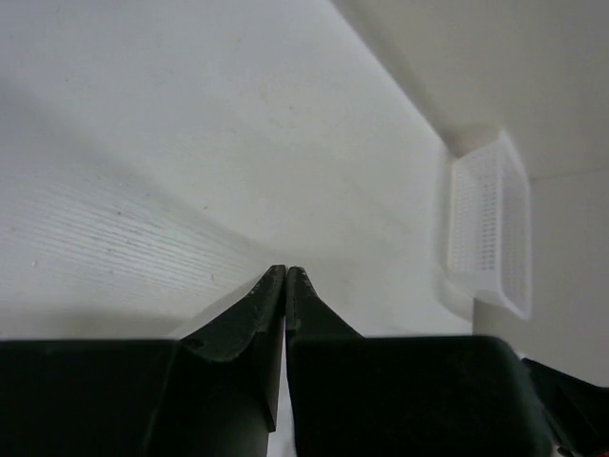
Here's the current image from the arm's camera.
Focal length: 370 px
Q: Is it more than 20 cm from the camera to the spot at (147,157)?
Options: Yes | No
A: Yes
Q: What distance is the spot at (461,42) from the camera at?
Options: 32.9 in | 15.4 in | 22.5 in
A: 22.5 in
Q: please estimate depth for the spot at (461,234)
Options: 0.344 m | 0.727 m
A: 0.727 m
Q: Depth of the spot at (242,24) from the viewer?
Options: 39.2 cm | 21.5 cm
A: 39.2 cm
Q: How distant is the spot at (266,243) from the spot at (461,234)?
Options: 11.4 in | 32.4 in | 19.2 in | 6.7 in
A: 19.2 in
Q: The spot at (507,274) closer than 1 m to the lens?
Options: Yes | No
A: Yes
